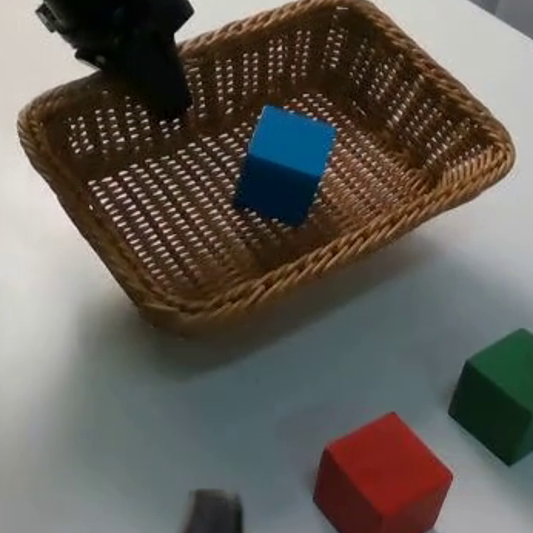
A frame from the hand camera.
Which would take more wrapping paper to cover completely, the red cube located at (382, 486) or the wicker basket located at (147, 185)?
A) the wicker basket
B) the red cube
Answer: A
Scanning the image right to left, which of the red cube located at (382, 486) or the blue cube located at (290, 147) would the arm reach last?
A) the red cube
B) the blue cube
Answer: B
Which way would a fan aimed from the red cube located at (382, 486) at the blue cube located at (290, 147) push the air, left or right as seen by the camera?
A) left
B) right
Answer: A
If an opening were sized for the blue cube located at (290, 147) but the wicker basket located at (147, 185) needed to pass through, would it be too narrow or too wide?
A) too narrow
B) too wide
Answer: A
